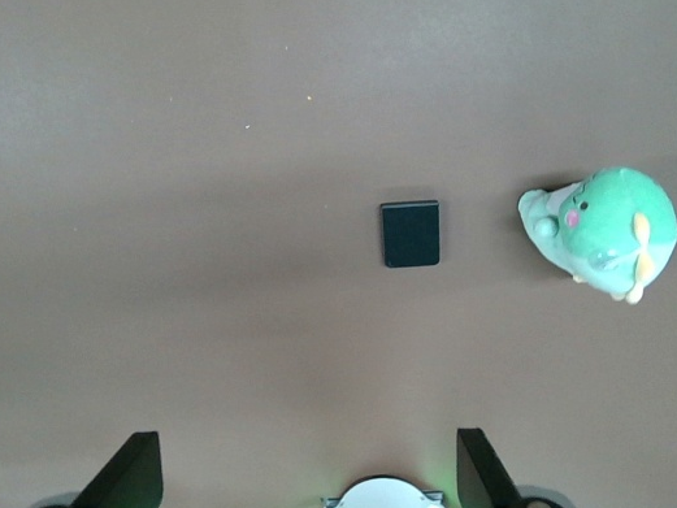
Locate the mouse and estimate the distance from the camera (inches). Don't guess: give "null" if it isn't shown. null
Estimate depth: pixel column 532, row 396. 28.0 inches.
How far is the green plush dinosaur at pixel column 604, row 230 to pixel column 629, row 198? Don't guess: give "null" if it isn't shown. 1.4 inches.
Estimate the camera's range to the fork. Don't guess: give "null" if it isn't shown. null
